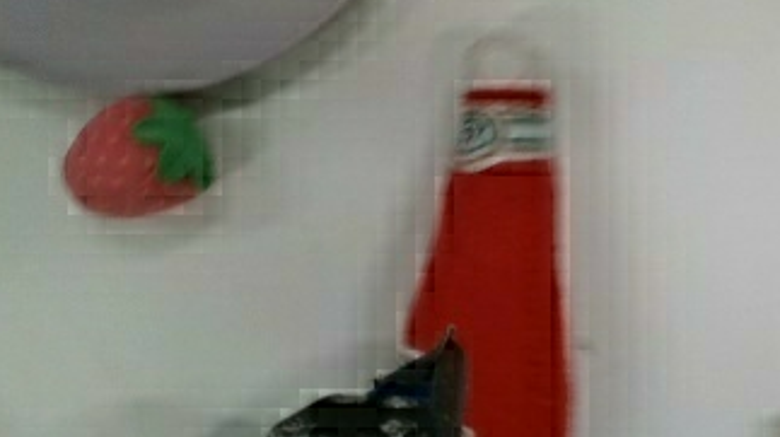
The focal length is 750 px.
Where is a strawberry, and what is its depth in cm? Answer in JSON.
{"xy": [138, 162], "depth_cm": 26.3}
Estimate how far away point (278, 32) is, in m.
0.287
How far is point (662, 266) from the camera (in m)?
0.277
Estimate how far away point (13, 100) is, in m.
0.296
